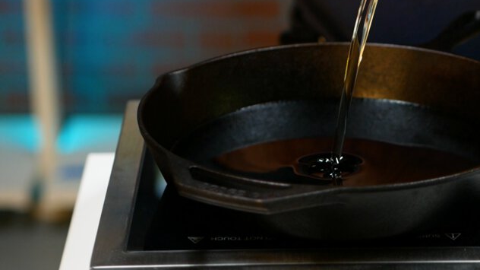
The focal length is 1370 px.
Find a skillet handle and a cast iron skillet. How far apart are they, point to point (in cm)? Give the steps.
Skillet handle: at (250, 192), depth ≈ 88.9 cm
Cast iron skillet: at (308, 110), depth ≈ 114.4 cm
Difference across the image ≈ 6.5 cm
Depth difference = 114.4 - 88.9 = 25.5 cm
Total distance = √(difference across the image² + depth difference²) = √(6.5² + 25.5²) = 26.3 cm
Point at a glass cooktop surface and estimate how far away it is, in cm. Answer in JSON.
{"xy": [251, 233], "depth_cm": 97.8}
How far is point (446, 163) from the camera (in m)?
1.064
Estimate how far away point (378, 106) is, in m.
1.151
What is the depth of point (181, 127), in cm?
109.7
